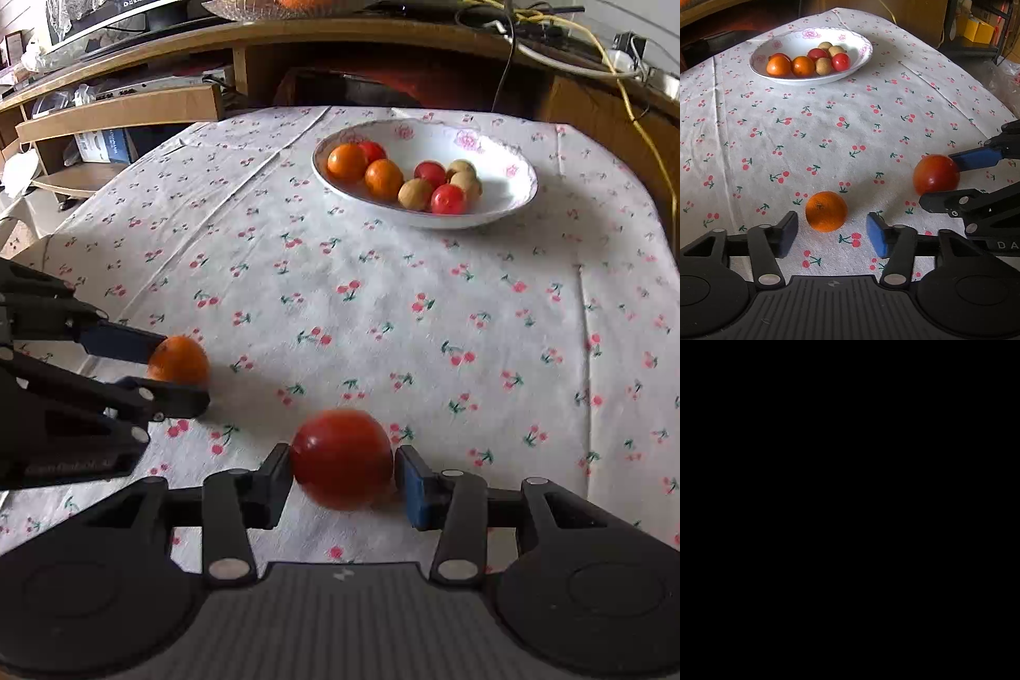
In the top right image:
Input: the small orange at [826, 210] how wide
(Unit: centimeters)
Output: roughly 3.2cm
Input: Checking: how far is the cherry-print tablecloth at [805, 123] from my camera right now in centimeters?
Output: roughly 23.8cm
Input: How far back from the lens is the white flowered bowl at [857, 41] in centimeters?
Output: roughly 30.5cm
